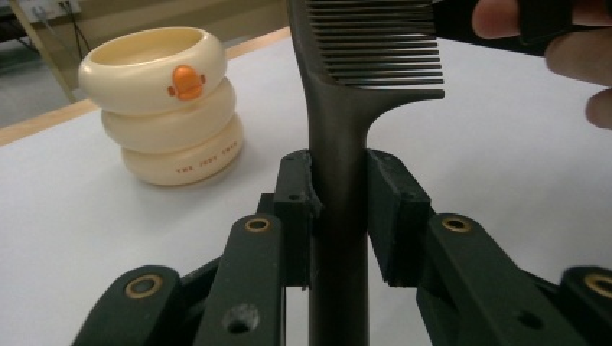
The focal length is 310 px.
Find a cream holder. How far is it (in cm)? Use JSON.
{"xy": [156, 68], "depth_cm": 19.5}
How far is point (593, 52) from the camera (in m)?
0.12
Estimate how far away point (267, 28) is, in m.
1.68
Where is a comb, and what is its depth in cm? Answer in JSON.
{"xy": [364, 41], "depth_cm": 9.6}
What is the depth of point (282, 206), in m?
0.07
